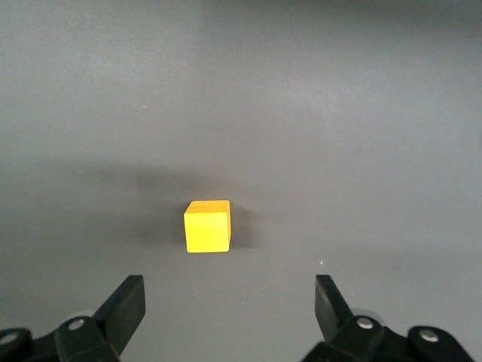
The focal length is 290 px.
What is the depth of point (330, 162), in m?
0.372
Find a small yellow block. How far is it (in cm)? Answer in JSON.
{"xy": [206, 218], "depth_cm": 33.6}
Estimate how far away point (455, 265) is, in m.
0.406
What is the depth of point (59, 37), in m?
0.338
